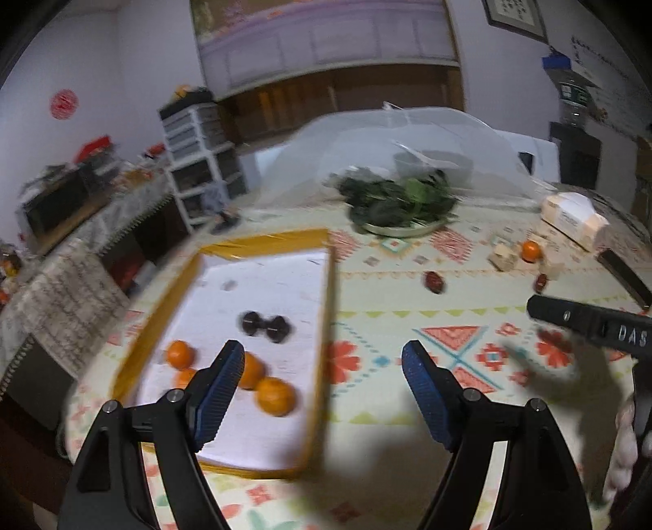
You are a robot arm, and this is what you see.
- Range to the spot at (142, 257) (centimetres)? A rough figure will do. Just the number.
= 139
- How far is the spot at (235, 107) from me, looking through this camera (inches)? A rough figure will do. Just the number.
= 55
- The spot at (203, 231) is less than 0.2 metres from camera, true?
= No.
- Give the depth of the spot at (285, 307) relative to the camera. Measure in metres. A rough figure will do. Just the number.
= 0.30
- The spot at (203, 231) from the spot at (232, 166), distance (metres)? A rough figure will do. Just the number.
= 1.08
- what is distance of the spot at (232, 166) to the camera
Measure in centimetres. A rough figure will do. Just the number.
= 143
